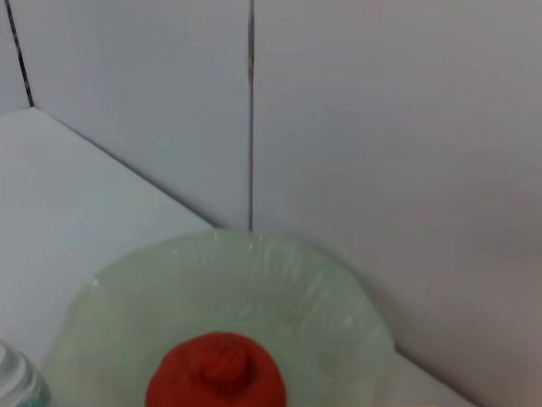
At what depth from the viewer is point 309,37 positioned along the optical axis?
0.35m

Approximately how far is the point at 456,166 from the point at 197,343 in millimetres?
185

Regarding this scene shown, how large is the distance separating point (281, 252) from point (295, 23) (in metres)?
0.17

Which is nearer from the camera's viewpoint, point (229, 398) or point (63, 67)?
point (229, 398)

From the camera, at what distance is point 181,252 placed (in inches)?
16.28

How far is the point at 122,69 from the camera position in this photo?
52.5 centimetres

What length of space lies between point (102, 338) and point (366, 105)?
0.741ft

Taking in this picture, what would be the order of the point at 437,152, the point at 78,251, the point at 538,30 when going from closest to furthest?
the point at 538,30, the point at 437,152, the point at 78,251

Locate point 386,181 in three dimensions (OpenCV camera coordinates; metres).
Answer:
(0.074, -0.014, 0.360)

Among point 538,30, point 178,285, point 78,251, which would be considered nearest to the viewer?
point 538,30

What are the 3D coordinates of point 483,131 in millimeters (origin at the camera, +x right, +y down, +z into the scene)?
(113, -38, 299)

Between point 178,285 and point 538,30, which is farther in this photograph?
point 178,285

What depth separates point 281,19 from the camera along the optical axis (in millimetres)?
361

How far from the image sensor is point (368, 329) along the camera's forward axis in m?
0.38

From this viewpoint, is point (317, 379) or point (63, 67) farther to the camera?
point (63, 67)

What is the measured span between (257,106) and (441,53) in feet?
0.51

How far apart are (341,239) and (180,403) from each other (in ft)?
0.55

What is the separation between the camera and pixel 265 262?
41.8 centimetres

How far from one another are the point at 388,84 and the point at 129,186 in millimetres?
336

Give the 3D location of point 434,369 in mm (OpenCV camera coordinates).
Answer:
(117, 119, 405)

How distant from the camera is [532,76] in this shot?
270 millimetres

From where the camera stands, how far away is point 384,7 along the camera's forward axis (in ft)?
1.01

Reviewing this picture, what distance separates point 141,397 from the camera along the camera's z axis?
1.177 feet
